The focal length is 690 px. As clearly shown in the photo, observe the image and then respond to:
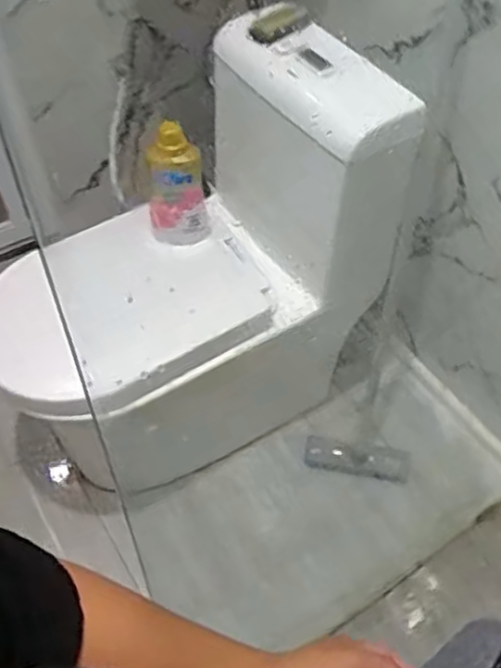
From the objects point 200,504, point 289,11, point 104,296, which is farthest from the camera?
point 200,504

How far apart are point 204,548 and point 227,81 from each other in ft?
3.00

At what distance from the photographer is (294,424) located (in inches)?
59.33

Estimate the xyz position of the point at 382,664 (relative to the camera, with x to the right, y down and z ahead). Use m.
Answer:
(0.092, 0.231, 0.485)

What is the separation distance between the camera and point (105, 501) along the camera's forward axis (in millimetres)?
1491

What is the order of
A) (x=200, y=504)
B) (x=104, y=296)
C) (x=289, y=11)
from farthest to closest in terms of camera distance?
(x=200, y=504) → (x=104, y=296) → (x=289, y=11)

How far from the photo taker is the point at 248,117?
4.352 ft

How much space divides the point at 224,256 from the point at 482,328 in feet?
1.87

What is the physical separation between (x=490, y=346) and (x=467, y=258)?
217 mm

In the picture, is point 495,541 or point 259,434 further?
point 259,434

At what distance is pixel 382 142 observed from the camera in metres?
1.03

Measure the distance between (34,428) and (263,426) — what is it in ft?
1.59

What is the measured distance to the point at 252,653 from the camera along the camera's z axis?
0.47 m

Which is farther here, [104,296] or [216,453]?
[216,453]

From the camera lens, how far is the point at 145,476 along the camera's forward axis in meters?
1.49

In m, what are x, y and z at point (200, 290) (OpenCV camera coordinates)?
(-0.091, -0.080, 1.260)

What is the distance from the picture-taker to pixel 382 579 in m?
1.34

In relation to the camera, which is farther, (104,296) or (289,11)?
(104,296)

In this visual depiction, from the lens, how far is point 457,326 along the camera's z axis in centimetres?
144.6

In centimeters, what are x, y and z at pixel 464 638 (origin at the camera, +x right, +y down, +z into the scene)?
(39.7, 56.4, 127.9)

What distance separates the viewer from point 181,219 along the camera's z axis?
123.0cm

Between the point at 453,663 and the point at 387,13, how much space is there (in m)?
1.25

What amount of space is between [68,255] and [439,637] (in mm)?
990
